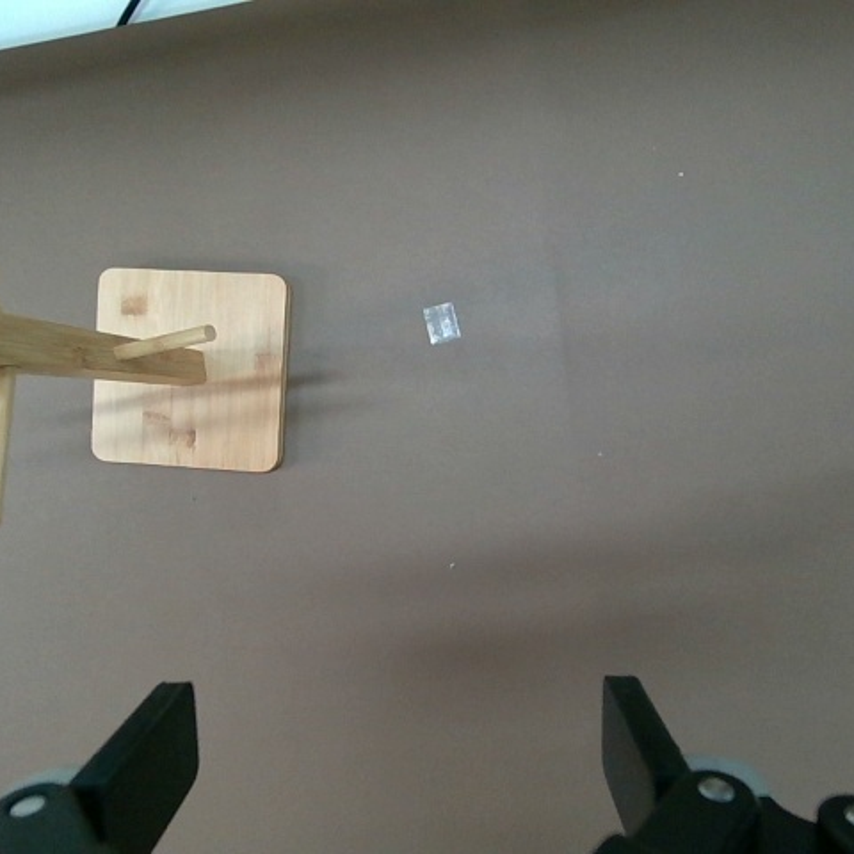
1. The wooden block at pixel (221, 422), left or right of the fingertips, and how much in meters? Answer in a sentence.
The left/right gap between the gripper fingers and the wooden block at pixel (221, 422) measures 0.175 m left.
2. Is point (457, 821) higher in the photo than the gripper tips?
No.
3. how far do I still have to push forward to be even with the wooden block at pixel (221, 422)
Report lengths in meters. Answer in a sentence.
Counting only the direction the gripper points, the wooden block at pixel (221, 422) is ahead of the jaw tips by 0.404 m.
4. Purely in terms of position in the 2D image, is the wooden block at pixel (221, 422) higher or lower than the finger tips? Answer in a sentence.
The wooden block at pixel (221, 422) is higher in the 2D image.
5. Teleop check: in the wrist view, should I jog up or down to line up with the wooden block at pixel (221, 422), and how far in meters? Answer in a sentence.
The tool-frame vertical offset from the gripper line to the wooden block at pixel (221, 422) comes out to 0.037 m up.
